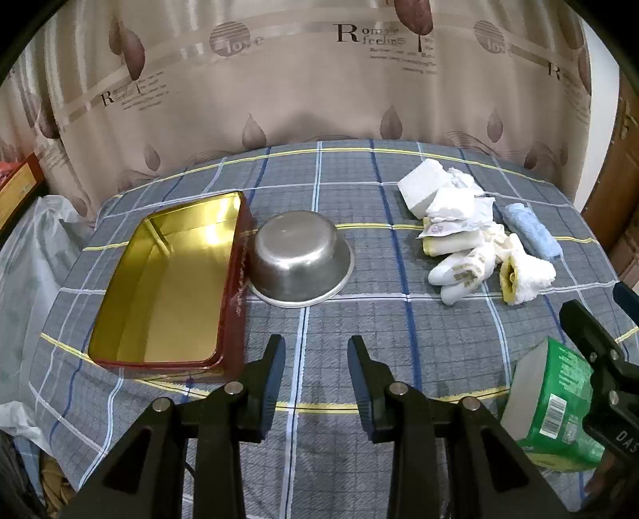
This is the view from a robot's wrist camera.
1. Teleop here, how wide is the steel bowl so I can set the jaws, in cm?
11.4 centimeters
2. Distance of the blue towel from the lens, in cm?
26.0 centimeters
